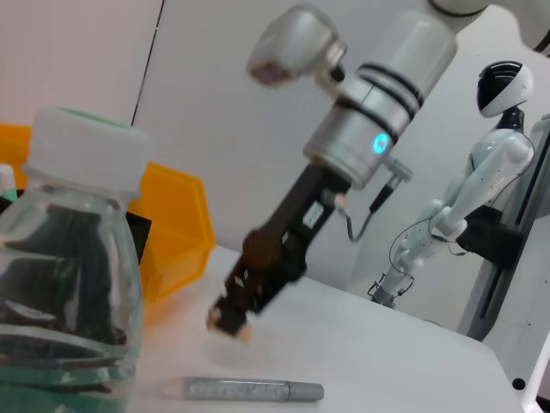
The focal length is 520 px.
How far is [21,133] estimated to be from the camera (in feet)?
1.69

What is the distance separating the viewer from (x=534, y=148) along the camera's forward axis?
6.321ft

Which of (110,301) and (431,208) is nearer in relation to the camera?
(110,301)

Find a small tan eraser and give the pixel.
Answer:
[212,318]

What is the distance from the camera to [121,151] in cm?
14.3

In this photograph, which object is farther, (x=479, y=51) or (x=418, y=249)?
(x=479, y=51)

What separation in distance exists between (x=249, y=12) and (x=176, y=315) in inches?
18.93

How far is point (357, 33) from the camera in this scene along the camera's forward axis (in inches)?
29.45

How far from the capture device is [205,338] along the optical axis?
0.46 meters

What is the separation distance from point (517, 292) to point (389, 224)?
2.309ft

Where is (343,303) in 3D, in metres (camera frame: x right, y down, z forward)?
(0.097, 0.125, 0.690)

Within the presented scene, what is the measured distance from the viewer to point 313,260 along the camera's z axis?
0.81 m

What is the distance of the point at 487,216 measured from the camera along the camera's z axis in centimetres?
195.1

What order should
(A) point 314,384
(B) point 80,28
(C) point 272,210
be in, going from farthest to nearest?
(C) point 272,210
(B) point 80,28
(A) point 314,384

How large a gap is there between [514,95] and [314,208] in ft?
5.78

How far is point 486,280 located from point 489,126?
0.75 metres

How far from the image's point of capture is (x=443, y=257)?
2482mm

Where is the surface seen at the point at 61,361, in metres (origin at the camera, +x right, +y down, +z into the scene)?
(-0.057, 0.042, 0.144)
